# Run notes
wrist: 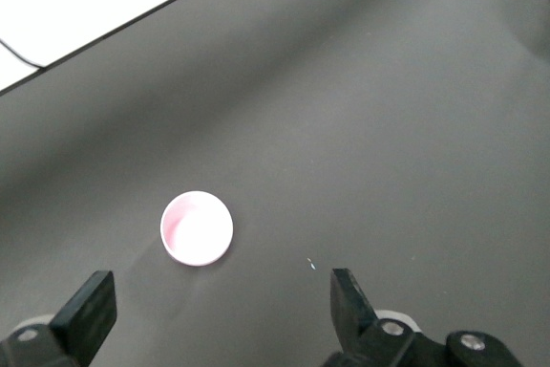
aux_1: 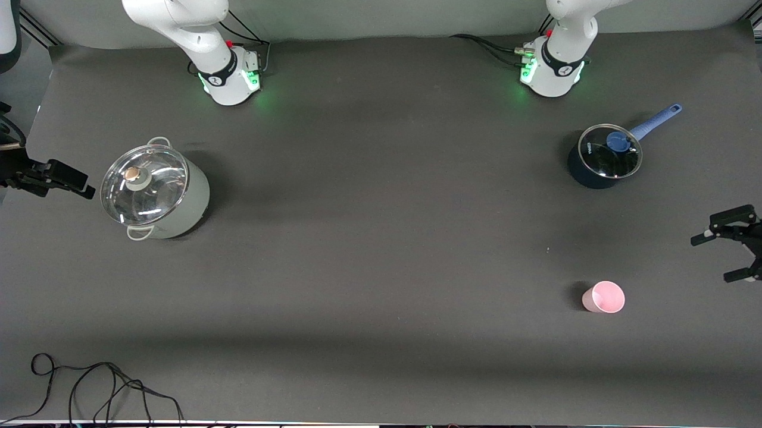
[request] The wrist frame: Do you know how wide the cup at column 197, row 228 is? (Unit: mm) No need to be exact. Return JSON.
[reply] {"value_mm": 88}
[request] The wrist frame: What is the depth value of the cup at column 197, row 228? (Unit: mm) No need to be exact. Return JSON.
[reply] {"value_mm": 459}
